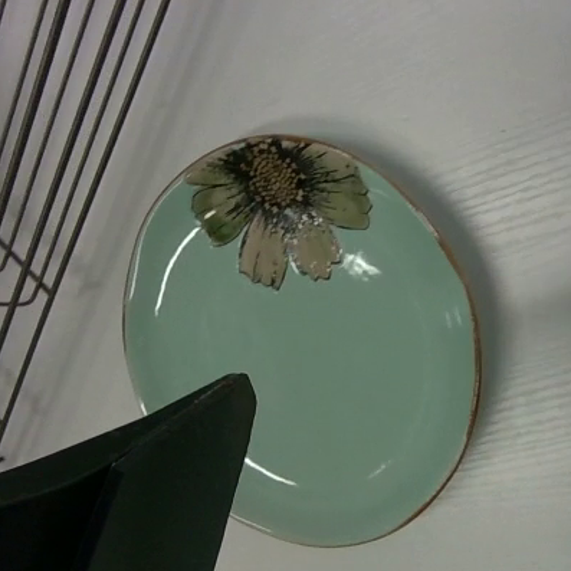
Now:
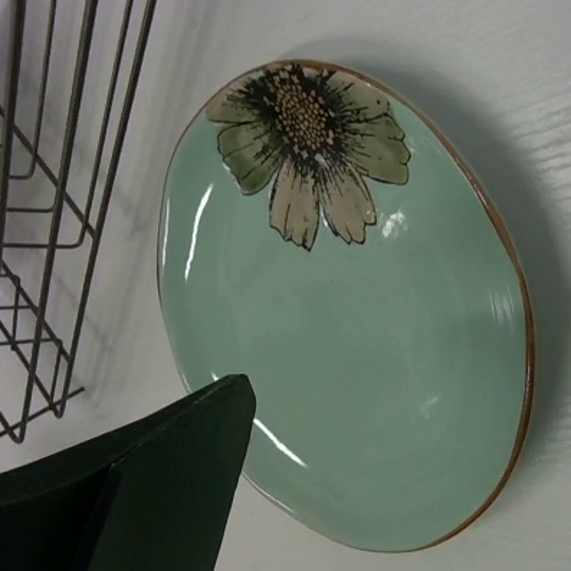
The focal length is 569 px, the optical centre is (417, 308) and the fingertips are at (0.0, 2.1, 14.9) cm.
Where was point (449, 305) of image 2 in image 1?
[406, 321]
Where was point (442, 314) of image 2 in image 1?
[399, 329]
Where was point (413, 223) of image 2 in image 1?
[373, 259]
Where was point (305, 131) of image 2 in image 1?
[276, 191]
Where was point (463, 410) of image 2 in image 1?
[422, 407]
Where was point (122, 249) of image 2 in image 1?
[68, 306]
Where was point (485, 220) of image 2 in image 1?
[438, 250]
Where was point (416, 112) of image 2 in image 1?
[380, 173]
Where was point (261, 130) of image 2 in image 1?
[234, 191]
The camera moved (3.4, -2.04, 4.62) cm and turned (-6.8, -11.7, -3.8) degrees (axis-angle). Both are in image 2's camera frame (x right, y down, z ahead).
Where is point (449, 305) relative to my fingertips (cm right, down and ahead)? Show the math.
Match in image 1: (406, 321)
Lens distortion: small
Without the rotation = (406, 321) rotated by (6.8, 11.7, 3.8) degrees = (525, 256)
Disparity in x = 525 - 449 = 76 px
Pixels from centre = 525 - 417 = 108 px
Depth = (focal length * move right - pixels from centre * move ahead) / disparity = (569 * 3.4 - 108 * 4.62) / 76 = (1934.6 - 498.96) / 76 = 1435.64 / 76 = 18.9 cm
Right of the camera = (x - centre x) * depth / focal length = (449 - 417) * 18.9 / 569 = 1.1 cm
Down from the camera = (y - centre y) * depth / focal length = (305 - 308) * 18.9 / 569 = -0.1 cm
From the fingertips = (right, down, depth) - fingertips = (1.1, -0.1, 18.9) - (0.0, 2.1, 14.9) = (1.1, -2.2, 4.0) cm
Would the fingertips close on that exact spot? no
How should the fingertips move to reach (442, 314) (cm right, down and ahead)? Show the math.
Match in image 1: (399, 329)
Lens distortion: small
Without the rotation = (399, 329) rotated by (6.8, 11.7, 3.8) degrees = (517, 264)
Disparity in x = 517 - 442 = 75 px
Pixels from centre = 517 - 417 = 100 px
Depth = (focal length * move right - pixels from centre * move ahead) / disparity = (569 * 3.4 - 100 * 4.62) / 75 = (1934.6 - 462) / 75 = 1472.6 / 75 = 19.6 cm
Right of the camera = (x - centre x) * depth / focal length = (442 - 417) * 19.6 / 569 = 0.9 cm
Down from the camera = (y - centre y) * depth / focal length = (314 - 308) * 19.6 / 569 = 0.2 cm
From the fingertips = (right, down, depth) - fingertips = (0.9, 0.2, 19.6) - (0.0, 2.1, 14.9) = (0.9, -1.9, 4.7) cm
Would the fingertips close on that exact spot? no
